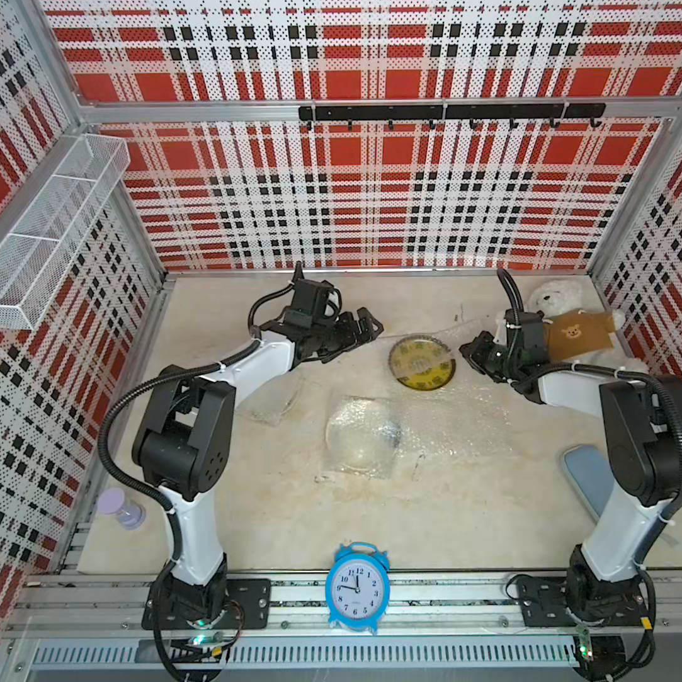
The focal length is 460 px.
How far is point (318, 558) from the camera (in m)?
0.80
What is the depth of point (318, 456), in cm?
91.2
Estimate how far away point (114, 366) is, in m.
1.05
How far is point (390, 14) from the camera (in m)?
0.80
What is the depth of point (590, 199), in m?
1.11
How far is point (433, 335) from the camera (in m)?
1.08
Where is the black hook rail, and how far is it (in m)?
(471, 113), 0.904 m
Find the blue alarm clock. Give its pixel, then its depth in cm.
(358, 578), 75.0 cm
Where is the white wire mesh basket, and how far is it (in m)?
(14, 290), 0.694 m
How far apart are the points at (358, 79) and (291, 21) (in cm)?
15.2
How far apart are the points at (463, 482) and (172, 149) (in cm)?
90.9
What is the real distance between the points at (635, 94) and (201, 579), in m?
1.14
